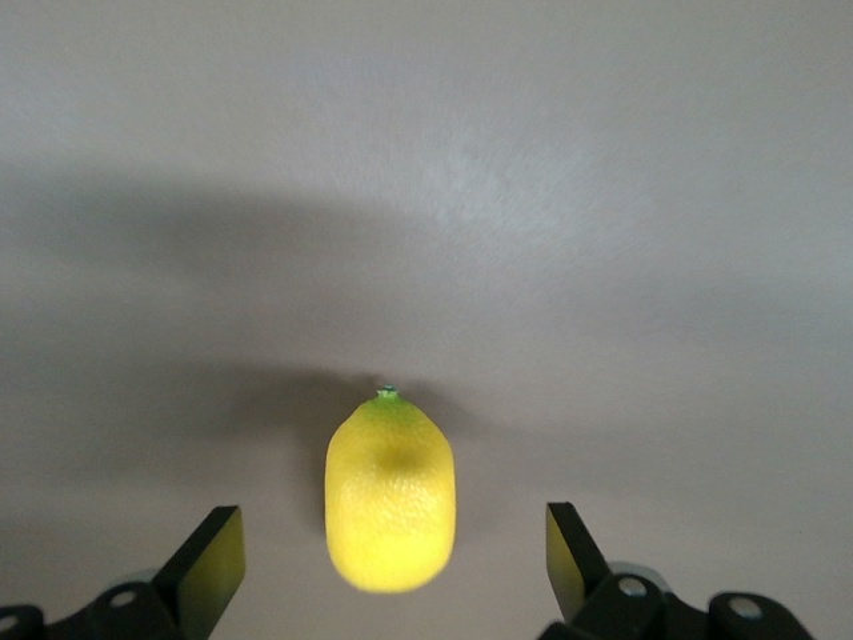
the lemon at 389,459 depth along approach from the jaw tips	0.036 m
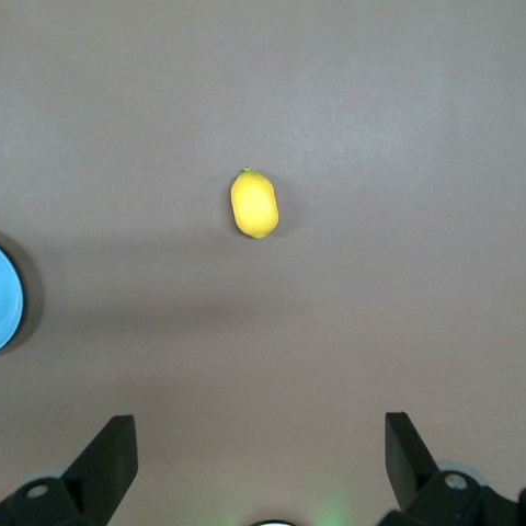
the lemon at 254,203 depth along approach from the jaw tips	0.378 m
